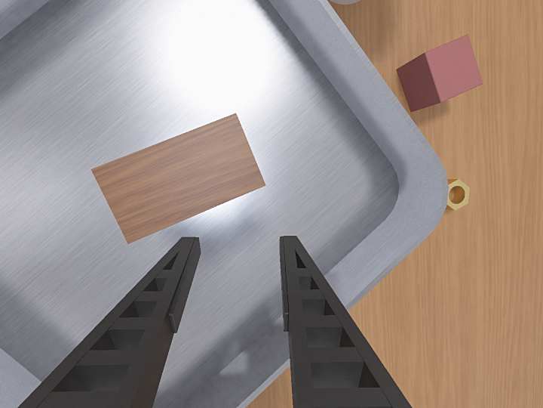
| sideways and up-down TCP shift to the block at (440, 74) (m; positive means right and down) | [0.113, -0.043] |
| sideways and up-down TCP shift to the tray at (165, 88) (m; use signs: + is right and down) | [-0.052, -0.035] |
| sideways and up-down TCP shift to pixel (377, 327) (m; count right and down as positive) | [0.090, 0.126] |
